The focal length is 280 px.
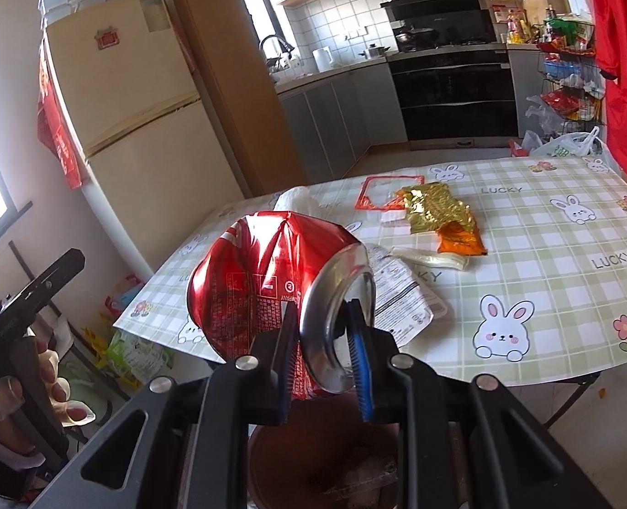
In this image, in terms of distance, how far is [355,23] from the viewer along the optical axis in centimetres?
197.5

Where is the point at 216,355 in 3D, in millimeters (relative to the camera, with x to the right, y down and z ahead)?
(-149, 156, 396)

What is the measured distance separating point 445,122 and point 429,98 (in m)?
0.23

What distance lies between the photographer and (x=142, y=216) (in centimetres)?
75.4

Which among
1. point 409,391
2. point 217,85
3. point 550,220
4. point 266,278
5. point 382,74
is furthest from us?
point 382,74

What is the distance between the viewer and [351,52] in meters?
2.19

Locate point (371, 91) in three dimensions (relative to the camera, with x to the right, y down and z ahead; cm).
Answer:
(44.7, -127.6, 191.2)

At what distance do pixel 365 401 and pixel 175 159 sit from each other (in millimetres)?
951

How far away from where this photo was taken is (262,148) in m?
1.08

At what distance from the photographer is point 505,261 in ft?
1.13

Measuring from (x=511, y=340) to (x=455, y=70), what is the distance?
2025mm

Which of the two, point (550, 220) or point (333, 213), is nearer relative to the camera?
point (550, 220)

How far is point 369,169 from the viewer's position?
198.0cm

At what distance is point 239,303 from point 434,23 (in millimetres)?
2610

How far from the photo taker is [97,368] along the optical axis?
0.90 metres

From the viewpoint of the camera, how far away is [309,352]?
0.334 feet

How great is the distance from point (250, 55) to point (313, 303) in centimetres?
121.7

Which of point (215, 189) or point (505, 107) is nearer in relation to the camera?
point (215, 189)

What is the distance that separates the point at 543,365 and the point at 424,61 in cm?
209.6

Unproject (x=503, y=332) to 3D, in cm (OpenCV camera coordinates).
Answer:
(22.1, 9.5, 26.6)

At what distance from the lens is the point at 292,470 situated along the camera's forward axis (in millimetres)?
412

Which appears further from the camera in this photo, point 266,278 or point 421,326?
point 421,326

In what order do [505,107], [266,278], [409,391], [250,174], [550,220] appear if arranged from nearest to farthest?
[409,391], [266,278], [550,220], [250,174], [505,107]
